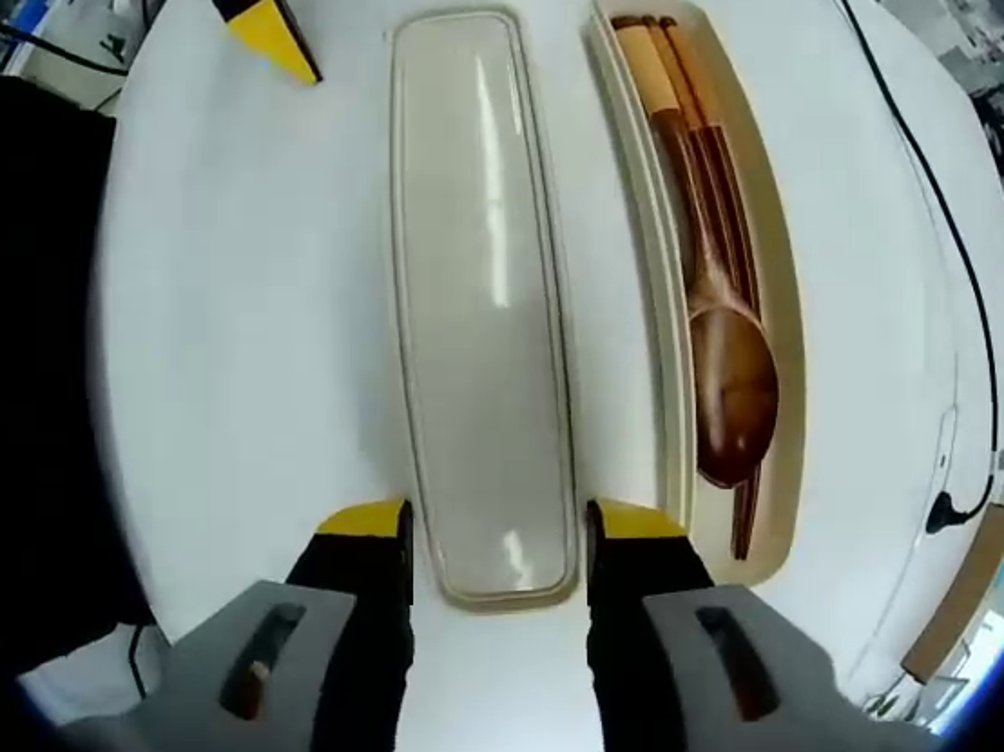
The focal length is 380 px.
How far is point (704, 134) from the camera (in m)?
0.111
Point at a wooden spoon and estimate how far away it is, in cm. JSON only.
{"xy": [734, 372], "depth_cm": 10.4}
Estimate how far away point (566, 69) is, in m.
0.121
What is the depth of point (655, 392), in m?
0.120
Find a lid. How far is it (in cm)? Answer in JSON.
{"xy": [477, 290], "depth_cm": 12.0}
